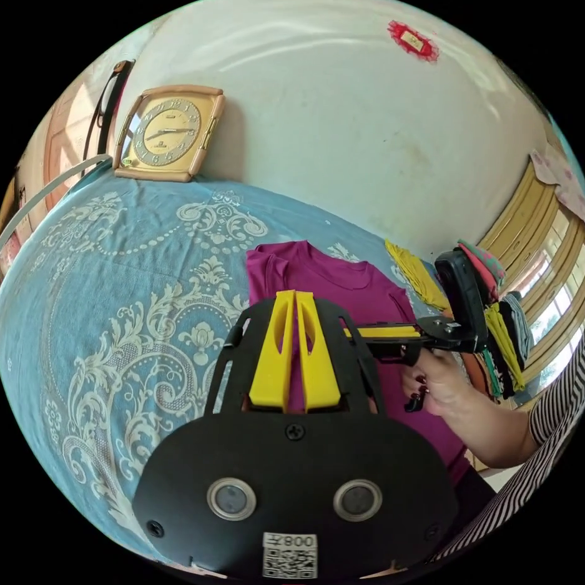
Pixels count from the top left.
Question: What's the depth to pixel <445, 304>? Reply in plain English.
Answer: From the viewpoint of this photo, pixel <445, 304> is 88.5 centimeters away.

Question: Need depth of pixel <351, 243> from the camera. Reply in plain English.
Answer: From the lens, pixel <351, 243> is about 82.9 centimeters away.

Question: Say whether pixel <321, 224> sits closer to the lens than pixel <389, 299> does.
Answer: No.

